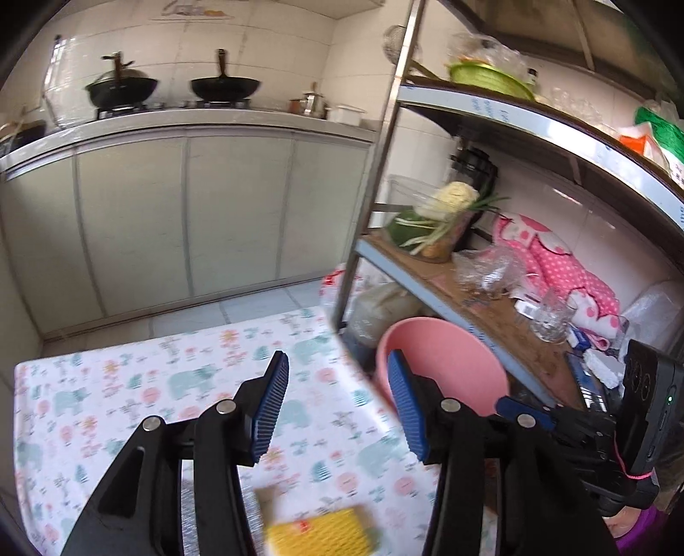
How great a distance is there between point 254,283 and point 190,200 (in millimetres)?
480

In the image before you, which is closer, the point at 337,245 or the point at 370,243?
the point at 370,243

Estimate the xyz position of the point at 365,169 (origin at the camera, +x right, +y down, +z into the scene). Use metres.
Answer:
(0.113, -0.550, 1.103)

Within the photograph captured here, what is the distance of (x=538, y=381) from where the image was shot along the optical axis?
13.20 inches

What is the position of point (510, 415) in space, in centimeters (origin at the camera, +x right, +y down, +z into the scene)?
(14.3, 10.4, 17.1)

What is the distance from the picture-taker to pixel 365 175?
1.123 m

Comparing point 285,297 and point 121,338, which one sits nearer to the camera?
point 121,338

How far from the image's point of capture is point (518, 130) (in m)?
0.298

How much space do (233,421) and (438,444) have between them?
63 millimetres

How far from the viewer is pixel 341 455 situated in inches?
9.31

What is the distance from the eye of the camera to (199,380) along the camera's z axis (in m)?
0.266

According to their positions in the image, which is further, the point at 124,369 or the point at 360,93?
the point at 360,93

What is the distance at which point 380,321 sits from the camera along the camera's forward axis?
65.5 cm

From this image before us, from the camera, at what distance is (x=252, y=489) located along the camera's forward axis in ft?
0.608

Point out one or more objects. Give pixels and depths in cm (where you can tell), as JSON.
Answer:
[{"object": "floral tablecloth", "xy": [128, 384], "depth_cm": 22.3}, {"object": "metal shelf rack", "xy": [376, 171], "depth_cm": 56.4}, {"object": "glass mug", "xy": [552, 316]}, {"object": "yellow sponge", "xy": [321, 532]}]

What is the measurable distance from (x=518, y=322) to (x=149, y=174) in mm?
1055

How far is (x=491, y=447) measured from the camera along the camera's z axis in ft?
0.203

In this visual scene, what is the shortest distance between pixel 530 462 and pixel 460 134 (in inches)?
34.90
